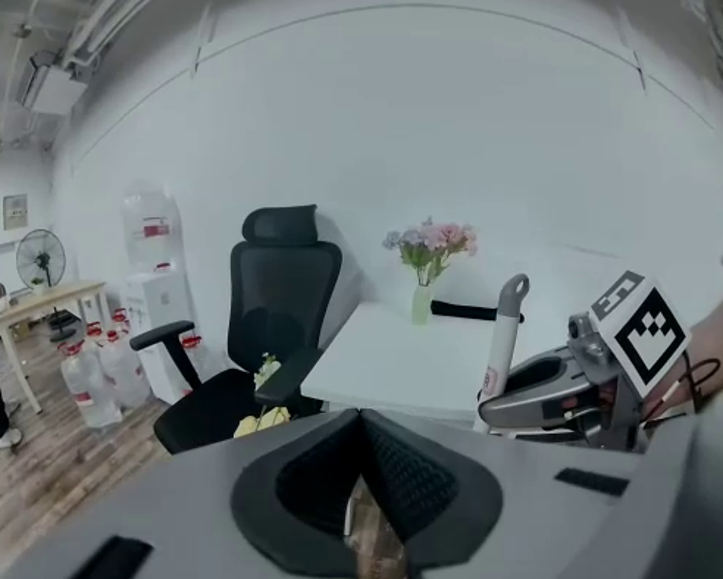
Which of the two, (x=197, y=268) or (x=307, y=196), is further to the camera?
(x=197, y=268)

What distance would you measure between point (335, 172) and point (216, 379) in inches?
39.09

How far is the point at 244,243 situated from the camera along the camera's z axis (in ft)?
2.917

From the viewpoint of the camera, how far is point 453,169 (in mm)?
736

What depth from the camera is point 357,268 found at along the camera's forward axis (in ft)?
2.970

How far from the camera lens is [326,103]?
2.474 feet

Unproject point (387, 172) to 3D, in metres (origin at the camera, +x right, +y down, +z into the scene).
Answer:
(0.097, -0.443, 0.787)

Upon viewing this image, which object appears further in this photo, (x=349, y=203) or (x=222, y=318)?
(x=222, y=318)

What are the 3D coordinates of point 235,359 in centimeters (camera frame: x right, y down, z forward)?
(-56.9, 31.2, 89.3)

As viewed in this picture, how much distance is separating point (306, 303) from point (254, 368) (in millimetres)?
384

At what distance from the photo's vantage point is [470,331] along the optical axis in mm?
647

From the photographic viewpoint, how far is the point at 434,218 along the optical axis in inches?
31.34

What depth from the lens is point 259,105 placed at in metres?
0.800

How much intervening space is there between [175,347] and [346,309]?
69.3 cm

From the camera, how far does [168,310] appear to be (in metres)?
1.012

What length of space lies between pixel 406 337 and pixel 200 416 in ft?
2.479

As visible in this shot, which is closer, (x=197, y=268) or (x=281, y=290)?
(x=281, y=290)

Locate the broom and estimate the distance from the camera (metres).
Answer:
(503, 338), 0.176 metres
